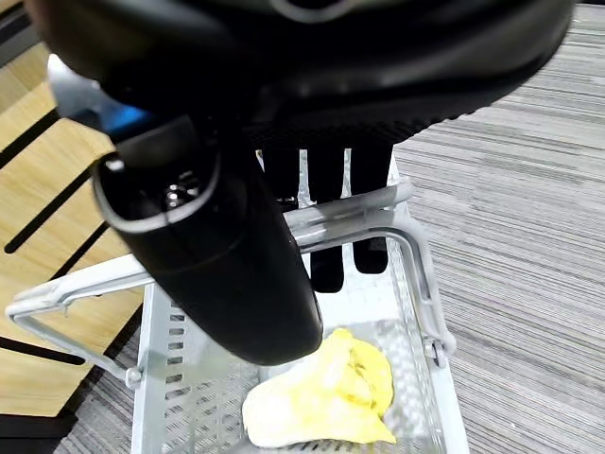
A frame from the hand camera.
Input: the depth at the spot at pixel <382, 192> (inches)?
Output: 3.8 inches
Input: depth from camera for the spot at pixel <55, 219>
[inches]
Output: 17.9 inches
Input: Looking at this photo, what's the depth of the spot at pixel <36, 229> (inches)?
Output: 17.1 inches
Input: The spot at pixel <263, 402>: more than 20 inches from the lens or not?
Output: no
